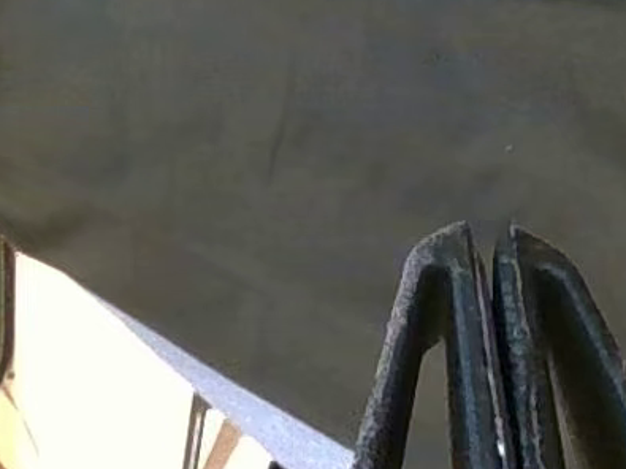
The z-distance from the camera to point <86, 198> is 420 millimeters.
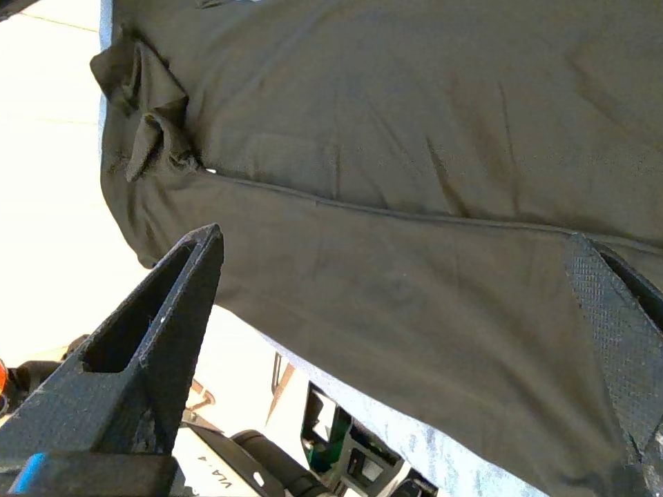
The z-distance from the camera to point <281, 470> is 589 millimeters.
